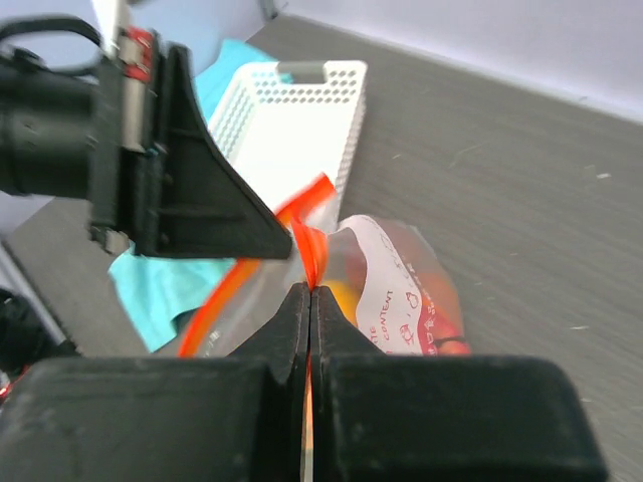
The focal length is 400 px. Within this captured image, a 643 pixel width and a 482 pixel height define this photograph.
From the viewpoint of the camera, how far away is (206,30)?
2.709ft

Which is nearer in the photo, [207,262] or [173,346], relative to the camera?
[173,346]

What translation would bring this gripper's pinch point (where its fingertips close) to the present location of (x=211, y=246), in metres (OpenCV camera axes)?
(-0.054, -0.017, 0.063)

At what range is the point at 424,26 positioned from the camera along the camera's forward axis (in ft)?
2.205

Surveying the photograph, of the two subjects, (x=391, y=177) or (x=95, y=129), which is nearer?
(x=95, y=129)

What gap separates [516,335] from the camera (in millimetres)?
415

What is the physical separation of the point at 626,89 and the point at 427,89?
26.7 centimetres

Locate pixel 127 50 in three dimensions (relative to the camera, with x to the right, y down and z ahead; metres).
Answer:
(-0.076, -0.079, 0.158)

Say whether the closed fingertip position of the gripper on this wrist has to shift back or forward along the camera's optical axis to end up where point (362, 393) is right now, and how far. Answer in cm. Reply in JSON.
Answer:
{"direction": "back", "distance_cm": 11.7}

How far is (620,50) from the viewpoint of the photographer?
0.505 m

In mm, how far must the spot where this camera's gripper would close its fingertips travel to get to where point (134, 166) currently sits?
102

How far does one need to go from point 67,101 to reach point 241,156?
1.557 ft

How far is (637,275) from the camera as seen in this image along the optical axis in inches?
16.56

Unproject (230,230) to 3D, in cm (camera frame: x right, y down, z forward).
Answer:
(-4.6, -0.8, 21.5)

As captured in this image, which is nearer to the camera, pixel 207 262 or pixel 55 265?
pixel 207 262

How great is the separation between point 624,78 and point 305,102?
1.477ft

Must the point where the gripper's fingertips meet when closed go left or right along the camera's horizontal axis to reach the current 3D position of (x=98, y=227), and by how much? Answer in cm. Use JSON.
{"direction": "left", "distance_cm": 9.1}

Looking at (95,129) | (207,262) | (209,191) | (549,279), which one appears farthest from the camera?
(207,262)

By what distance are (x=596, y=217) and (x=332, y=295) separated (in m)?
0.472

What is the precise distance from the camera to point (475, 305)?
1.449ft

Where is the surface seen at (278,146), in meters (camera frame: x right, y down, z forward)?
(-0.061, -0.161, 0.640)

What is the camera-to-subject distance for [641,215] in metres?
0.453

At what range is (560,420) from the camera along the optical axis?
31 millimetres

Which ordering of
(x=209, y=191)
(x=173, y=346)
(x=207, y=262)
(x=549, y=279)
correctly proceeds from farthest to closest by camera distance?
(x=207, y=262) → (x=173, y=346) → (x=549, y=279) → (x=209, y=191)

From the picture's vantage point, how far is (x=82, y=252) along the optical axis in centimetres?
61.5

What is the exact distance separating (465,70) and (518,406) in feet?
2.360

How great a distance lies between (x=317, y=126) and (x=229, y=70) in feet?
0.896
